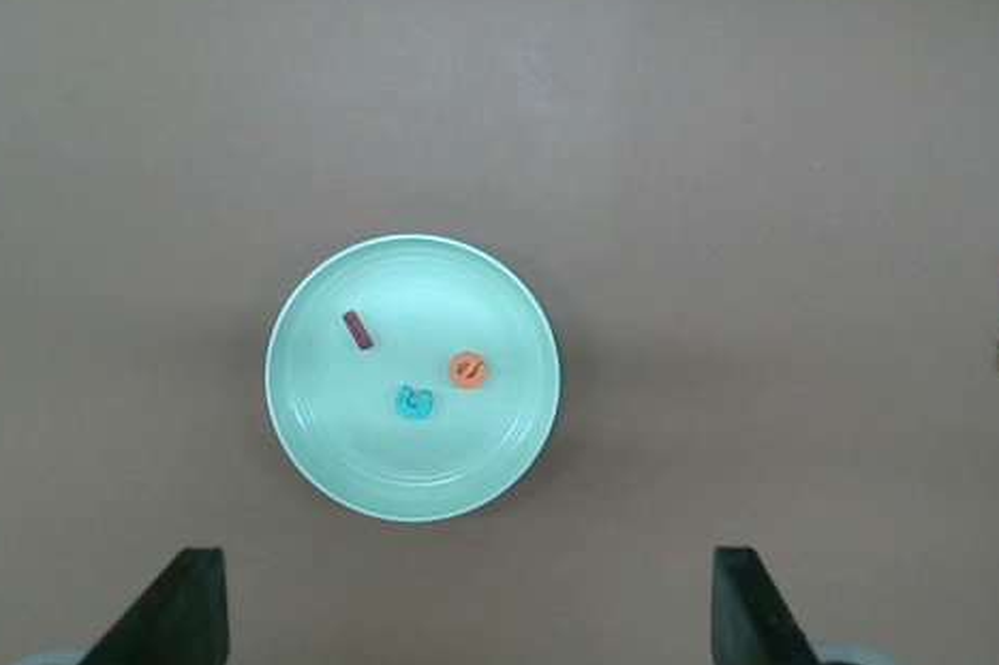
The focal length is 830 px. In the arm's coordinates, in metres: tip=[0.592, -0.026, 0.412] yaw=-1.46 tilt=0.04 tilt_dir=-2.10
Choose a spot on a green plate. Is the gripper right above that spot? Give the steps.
Green plate: at (435, 298)
Going straight down, the gripper lands at: (489, 277)
Offset right in the image ≈ -0.039 m
Offset up in the image ≈ -0.015 m
Image right, in the arm's axes = (cos(yaw), sin(yaw)) = (cos(-1.46), sin(-1.46)) = (0.111, -0.994)
Image up, in the arm's axes = (-sin(yaw), cos(yaw)) = (0.994, 0.111)
Move = offset right · image right + offset up · image up = -0.039 · (0.111, -0.994) + (-0.015) · (0.994, 0.111) = (-0.019, 0.037) m
Target = tip + move = (0.592, -0.026) + (-0.019, 0.037) = (0.573, 0.011) m
Distance to move = √((-0.019)² + 0.037²) = 0.042 m
Lined up (within 0.02 m)? 0.042 ≥ 0.02, so no
